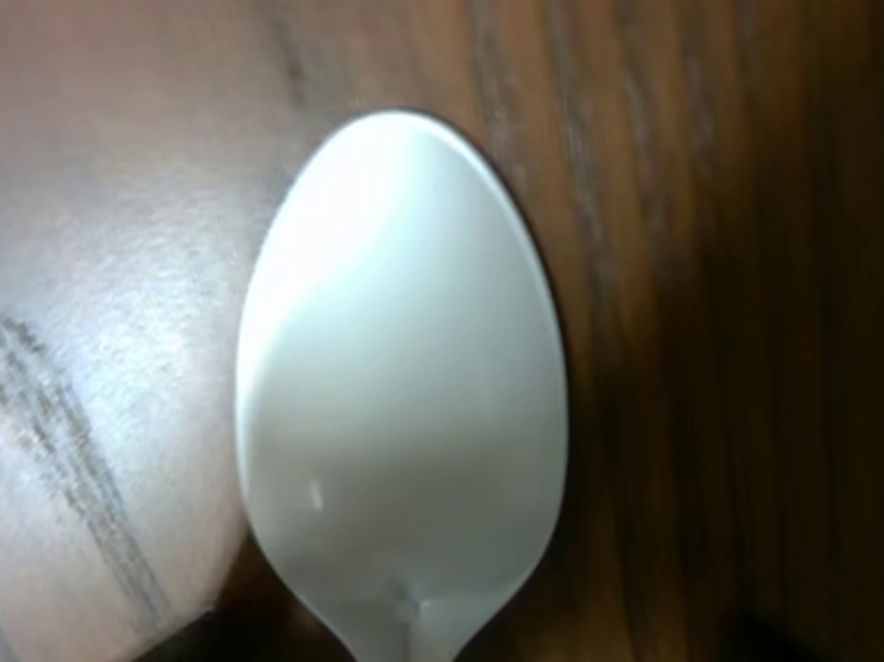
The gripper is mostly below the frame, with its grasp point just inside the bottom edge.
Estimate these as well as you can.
How far apart are the jaw tips and the spoon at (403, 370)? -> About 4.1cm.
